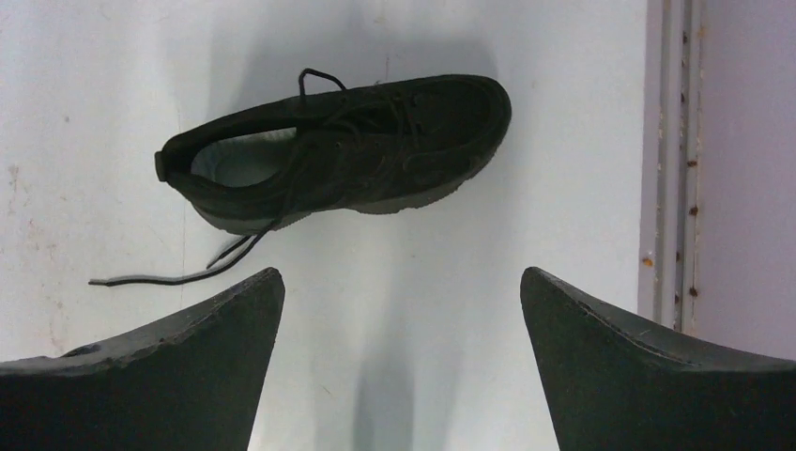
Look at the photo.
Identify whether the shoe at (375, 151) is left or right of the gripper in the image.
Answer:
left
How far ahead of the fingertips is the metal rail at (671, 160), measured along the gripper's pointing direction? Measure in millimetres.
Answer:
206 millimetres
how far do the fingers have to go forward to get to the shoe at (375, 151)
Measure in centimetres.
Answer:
15.7 centimetres
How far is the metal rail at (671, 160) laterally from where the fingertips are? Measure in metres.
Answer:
right by 0.256 metres
